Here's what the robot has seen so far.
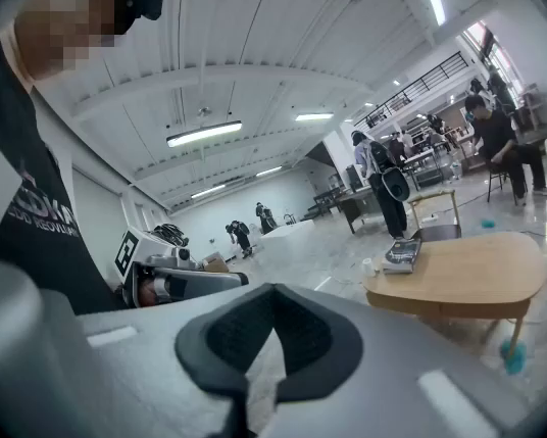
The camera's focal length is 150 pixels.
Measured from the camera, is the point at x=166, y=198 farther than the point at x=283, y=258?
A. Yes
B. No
A
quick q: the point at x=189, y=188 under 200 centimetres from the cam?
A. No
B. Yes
A
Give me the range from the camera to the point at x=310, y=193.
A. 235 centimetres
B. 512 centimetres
B
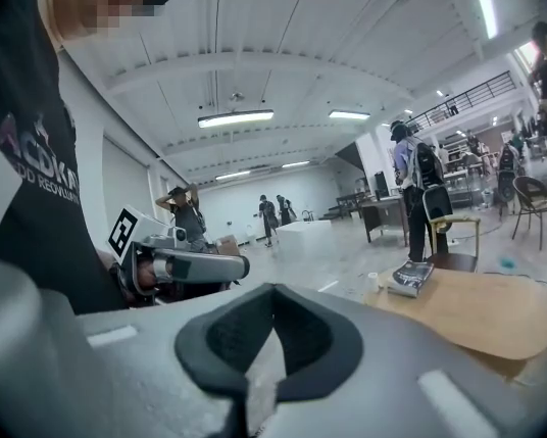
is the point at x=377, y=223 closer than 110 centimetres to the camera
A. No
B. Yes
A
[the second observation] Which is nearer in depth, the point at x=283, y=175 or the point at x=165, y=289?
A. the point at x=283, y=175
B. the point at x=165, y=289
B
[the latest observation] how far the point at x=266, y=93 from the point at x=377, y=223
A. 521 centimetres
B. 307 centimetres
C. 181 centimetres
B
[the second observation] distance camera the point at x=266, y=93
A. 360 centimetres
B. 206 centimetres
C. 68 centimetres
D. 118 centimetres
B
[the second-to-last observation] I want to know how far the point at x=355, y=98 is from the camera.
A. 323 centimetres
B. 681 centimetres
A
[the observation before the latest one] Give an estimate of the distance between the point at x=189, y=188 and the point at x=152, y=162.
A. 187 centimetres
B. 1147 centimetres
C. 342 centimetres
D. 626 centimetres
A
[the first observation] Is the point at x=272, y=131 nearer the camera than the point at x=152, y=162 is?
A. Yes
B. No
B
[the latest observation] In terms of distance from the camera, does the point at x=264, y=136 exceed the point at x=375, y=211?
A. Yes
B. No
A
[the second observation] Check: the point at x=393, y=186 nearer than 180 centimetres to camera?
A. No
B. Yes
A
